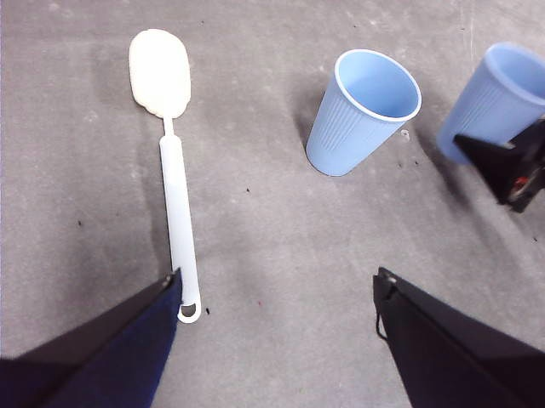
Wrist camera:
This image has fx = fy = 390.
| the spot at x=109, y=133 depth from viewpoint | 36.4 cm. |
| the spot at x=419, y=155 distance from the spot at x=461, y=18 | 37.4 cm. |
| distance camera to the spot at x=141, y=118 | 38.3 cm. |
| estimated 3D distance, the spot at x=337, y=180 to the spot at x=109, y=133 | 23.2 cm. |
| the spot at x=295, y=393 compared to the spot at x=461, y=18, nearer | The spot at x=295, y=393. |
